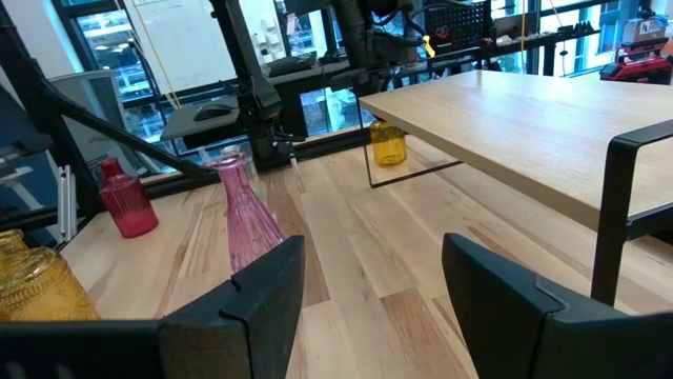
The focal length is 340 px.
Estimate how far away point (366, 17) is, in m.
0.529
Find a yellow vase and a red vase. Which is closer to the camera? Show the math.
Yellow vase: pixel (389, 143), depth ≈ 61.6 cm
Red vase: pixel (122, 193), depth ≈ 53.1 cm
Depths: 53.1 < 61.6
Closer to the camera: red vase
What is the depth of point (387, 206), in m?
0.494
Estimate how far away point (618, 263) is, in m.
0.146
